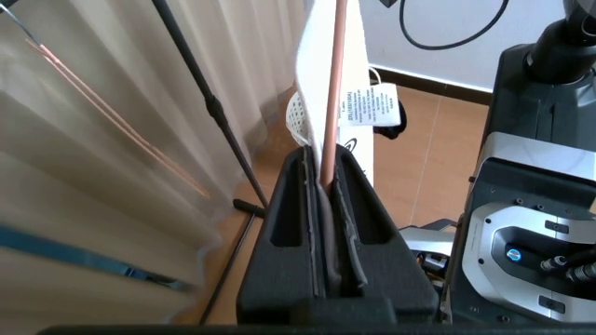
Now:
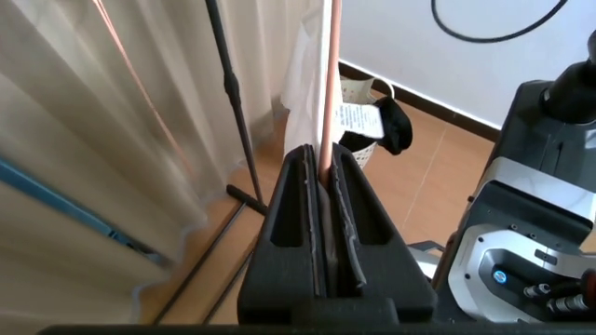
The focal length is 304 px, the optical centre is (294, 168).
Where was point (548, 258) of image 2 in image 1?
[560, 227]
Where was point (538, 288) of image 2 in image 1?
[554, 261]
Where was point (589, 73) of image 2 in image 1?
[568, 30]
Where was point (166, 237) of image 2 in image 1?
[182, 263]
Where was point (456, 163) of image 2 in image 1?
[456, 134]
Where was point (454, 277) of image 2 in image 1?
[468, 264]
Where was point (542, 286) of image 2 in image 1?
[557, 258]
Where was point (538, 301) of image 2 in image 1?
[557, 274]
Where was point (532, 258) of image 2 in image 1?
[543, 230]
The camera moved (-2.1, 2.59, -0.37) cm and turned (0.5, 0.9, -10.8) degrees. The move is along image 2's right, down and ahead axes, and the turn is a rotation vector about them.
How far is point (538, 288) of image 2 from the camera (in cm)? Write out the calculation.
Same point in image 1: (554, 261)
Lens distortion: small
With the camera's turn undone = (554, 261) rotated by (-0.5, -0.9, 10.8) degrees = (525, 309)
Shift in y = 309 − 288 = 21 px
Pixels from centre = 309 − 168 = 141 px
Depth = (focal length × move down − pixels from centre × move ahead) ÷ shift = (304 × 2.59 − 141 × (-0.37)) ÷ 21 = (787.36 − (-52.17)) ÷ 21 = 839.53 ÷ 21 = 40.0 cm
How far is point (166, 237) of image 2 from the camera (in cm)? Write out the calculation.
Same point in image 1: (182, 263)
Lens distortion: small
With the camera's turn undone = (182, 263) rotated by (-0.5, -0.9, 10.8) degrees = (160, 243)
Shift in x = 160 − 166 = -6 px, too small to triangulate
Estimated depth ≈ 118.3 cm
